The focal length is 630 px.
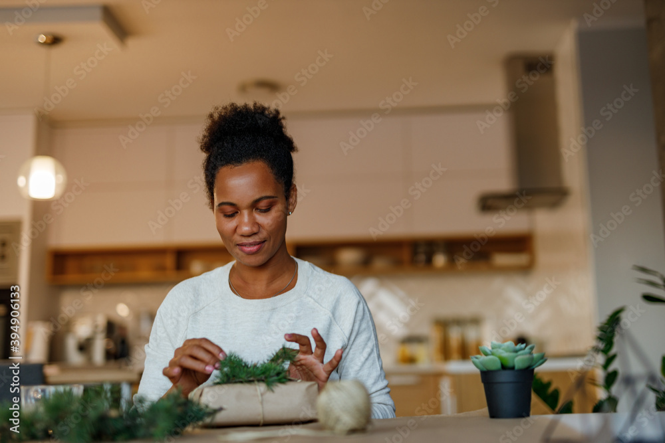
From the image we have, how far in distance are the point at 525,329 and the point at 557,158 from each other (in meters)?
1.55

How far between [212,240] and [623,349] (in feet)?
13.7

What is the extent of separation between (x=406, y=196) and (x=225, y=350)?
3482mm

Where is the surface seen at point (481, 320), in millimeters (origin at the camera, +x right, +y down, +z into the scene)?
(1140, 757, 4797)

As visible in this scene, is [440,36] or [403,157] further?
[403,157]

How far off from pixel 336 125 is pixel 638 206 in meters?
2.29

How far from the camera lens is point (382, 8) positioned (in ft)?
10.8

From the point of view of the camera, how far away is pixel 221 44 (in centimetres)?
365

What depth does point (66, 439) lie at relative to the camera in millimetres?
797

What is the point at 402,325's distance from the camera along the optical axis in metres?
4.84

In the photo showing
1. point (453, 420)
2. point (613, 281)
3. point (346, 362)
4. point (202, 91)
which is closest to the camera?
point (453, 420)

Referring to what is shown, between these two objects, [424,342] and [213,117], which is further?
[424,342]

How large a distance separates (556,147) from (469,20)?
93 cm

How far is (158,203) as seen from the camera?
15.8 ft

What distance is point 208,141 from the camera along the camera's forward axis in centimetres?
151

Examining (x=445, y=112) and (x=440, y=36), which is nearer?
(x=440, y=36)

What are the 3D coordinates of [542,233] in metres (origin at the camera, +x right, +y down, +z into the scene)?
(1.45, 0.08, 4.32)

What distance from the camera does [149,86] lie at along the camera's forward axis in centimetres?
427

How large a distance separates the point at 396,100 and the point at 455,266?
1.31 metres

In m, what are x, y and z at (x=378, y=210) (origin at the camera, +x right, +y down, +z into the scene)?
(0.34, -0.08, 4.71)

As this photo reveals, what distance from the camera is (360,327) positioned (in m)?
1.41

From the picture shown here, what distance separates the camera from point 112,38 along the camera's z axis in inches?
135

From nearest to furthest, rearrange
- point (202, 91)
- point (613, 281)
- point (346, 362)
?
point (346, 362) < point (613, 281) < point (202, 91)
